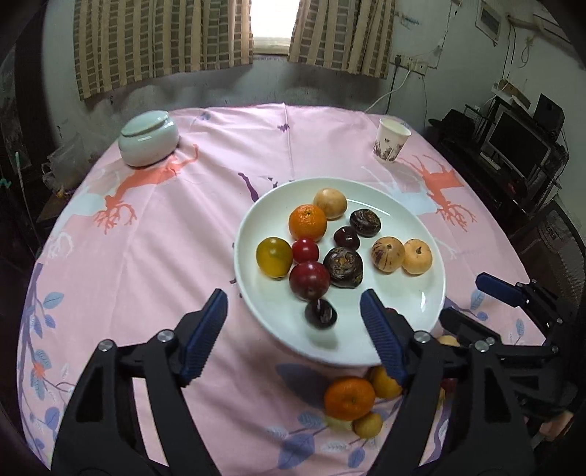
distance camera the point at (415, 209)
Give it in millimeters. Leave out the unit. 348
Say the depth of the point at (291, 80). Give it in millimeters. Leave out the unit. 897
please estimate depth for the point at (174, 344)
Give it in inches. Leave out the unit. 2.8
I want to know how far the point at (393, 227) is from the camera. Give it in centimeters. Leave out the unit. 30.2
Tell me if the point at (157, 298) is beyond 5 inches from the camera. Yes
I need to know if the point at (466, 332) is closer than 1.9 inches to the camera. No
